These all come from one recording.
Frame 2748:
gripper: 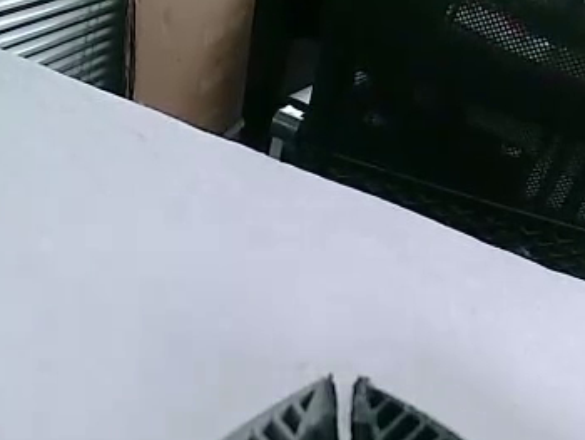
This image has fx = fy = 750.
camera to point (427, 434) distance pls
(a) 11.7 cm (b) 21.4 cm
(a) 11.7 cm
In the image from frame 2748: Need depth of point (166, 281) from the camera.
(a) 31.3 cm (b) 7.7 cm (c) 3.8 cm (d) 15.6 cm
(a) 31.3 cm
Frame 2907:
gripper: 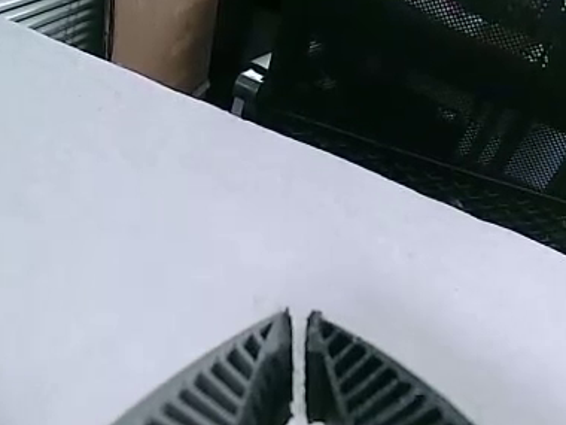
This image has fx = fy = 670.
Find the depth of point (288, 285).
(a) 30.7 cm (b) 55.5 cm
(a) 30.7 cm
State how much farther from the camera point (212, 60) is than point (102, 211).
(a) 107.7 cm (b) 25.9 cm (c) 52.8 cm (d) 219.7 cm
(a) 107.7 cm
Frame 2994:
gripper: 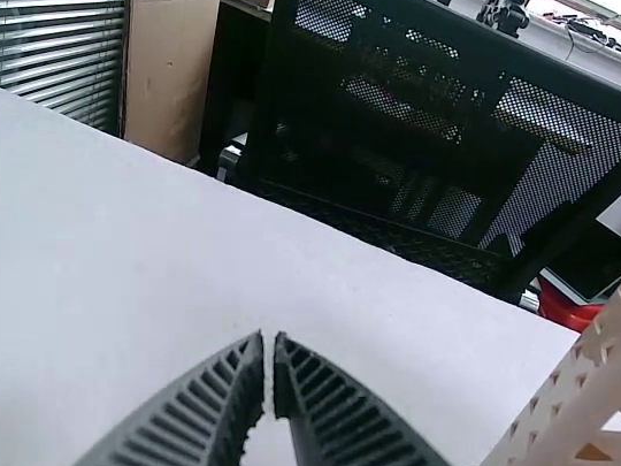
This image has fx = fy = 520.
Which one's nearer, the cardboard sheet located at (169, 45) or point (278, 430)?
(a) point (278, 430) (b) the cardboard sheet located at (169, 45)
(a) point (278, 430)
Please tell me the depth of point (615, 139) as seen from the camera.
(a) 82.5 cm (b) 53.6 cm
(b) 53.6 cm
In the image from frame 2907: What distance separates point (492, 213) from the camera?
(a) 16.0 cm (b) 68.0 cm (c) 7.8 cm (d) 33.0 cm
(b) 68.0 cm
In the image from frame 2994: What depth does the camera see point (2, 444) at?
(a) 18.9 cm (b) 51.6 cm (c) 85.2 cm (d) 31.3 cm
(a) 18.9 cm
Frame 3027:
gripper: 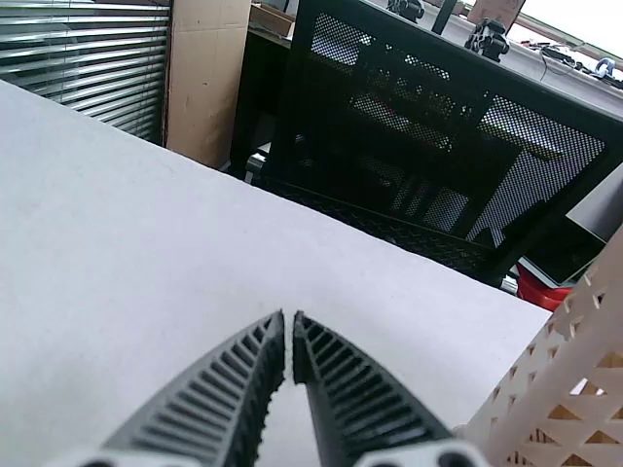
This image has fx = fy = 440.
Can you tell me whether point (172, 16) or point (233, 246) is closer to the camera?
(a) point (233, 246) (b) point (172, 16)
(a) point (233, 246)
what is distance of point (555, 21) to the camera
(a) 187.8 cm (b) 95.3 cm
(a) 187.8 cm
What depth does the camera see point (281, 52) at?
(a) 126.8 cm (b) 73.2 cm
(a) 126.8 cm
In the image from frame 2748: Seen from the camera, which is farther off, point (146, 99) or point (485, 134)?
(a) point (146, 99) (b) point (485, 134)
(a) point (146, 99)
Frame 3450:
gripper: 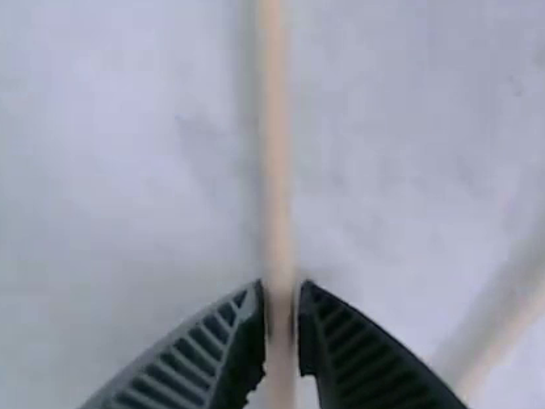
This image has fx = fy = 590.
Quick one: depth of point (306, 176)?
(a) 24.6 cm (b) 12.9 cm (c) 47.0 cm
(b) 12.9 cm
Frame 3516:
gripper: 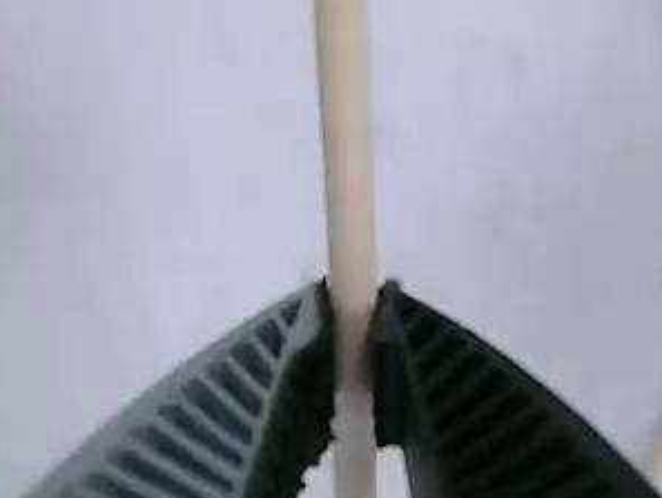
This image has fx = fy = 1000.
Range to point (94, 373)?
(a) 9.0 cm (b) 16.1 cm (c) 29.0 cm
(c) 29.0 cm
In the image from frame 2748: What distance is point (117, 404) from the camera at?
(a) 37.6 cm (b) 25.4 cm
(b) 25.4 cm
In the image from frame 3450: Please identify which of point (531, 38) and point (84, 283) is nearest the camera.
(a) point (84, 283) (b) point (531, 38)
(b) point (531, 38)
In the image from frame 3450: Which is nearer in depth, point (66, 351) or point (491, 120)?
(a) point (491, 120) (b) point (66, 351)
(a) point (491, 120)
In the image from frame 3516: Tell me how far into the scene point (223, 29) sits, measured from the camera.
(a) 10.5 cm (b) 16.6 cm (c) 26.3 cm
(c) 26.3 cm
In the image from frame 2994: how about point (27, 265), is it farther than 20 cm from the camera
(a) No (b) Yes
(b) Yes
